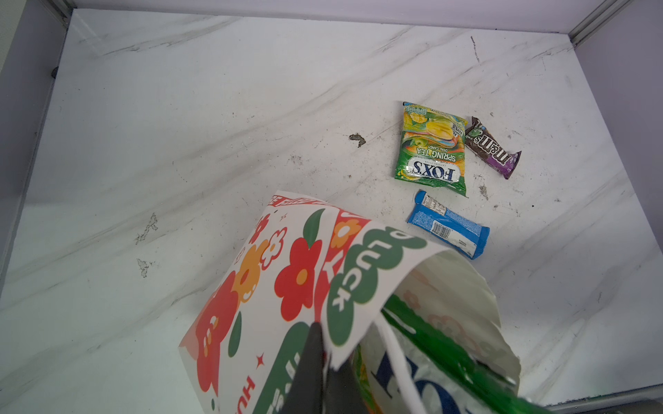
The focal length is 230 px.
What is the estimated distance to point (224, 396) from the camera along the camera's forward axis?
0.139 meters

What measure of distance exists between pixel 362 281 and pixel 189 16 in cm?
61.5

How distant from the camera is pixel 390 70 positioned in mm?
494

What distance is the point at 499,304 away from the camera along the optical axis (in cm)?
38.9

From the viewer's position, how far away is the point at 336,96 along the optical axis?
46.1 cm

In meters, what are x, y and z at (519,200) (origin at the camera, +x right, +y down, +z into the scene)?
(0.371, -0.005, 0.445)

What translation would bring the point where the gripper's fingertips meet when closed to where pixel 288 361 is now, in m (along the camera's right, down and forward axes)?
(-0.015, 0.014, 0.008)

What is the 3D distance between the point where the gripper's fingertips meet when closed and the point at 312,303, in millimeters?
14

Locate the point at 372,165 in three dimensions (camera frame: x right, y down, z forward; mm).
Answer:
(86, -64, 430)

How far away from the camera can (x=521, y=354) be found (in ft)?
1.221

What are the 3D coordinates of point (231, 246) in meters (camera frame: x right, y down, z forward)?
(-0.146, 0.063, 0.364)

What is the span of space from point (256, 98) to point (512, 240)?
1.742 ft

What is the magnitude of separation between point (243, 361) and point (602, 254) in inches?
25.29

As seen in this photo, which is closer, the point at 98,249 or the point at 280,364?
the point at 280,364

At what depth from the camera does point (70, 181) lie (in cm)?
36.4

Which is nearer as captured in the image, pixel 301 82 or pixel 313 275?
pixel 313 275

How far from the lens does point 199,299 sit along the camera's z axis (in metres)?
0.340

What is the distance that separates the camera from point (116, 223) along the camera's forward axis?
1.166 ft

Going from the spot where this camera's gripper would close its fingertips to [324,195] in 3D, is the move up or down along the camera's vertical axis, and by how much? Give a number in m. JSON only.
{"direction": "up", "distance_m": 0.063}

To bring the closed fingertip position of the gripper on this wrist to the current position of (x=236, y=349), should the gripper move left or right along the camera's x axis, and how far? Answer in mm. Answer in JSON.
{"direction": "left", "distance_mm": 53}

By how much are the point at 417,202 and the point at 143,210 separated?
452mm

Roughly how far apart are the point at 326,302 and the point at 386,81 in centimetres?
49.4

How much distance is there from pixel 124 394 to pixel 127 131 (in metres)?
0.365

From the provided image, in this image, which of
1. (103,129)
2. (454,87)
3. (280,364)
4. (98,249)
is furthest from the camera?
(454,87)

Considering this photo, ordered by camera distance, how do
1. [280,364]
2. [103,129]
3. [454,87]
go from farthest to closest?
[454,87]
[103,129]
[280,364]

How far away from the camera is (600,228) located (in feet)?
1.479
